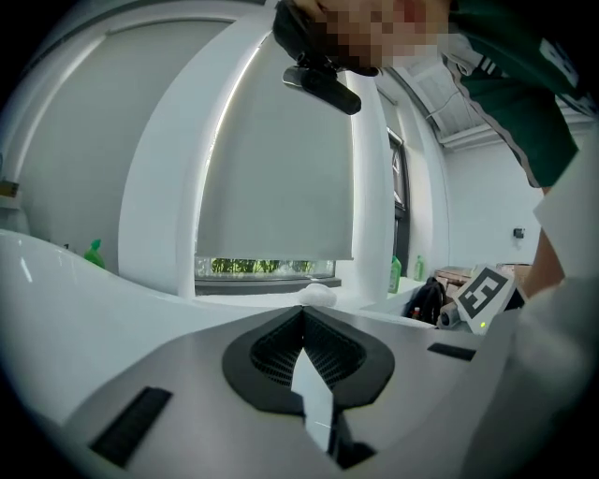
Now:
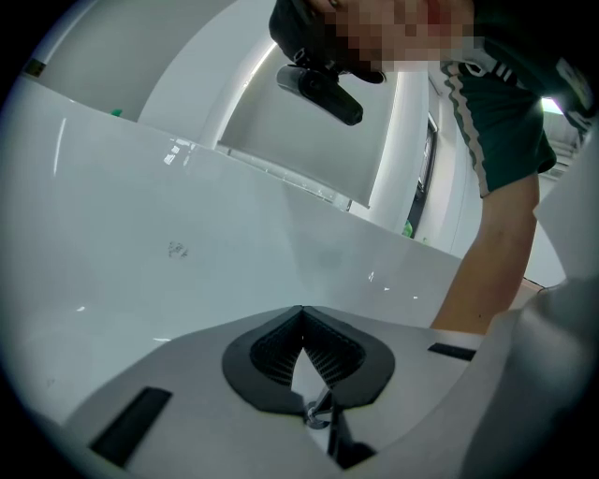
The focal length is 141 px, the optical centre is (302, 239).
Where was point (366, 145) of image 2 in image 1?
[335, 200]
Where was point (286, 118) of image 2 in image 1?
[251, 208]
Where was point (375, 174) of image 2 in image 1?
[351, 223]
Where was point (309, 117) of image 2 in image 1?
[272, 198]
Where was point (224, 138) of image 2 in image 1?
[199, 249]
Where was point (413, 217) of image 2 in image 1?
[402, 237]
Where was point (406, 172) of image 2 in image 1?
[380, 215]
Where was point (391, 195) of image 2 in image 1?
[371, 241]
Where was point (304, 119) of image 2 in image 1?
[268, 202]
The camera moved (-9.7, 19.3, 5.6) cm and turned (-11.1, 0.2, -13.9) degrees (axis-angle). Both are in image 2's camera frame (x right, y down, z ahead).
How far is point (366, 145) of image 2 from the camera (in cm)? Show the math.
Match in image 1: (335, 200)
Lens distortion: too large to triangulate
Estimated depth ≈ 61.2 cm
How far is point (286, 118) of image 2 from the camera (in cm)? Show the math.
Match in image 1: (251, 208)
Lens distortion: too large to triangulate
Estimated depth ≈ 43.4 cm
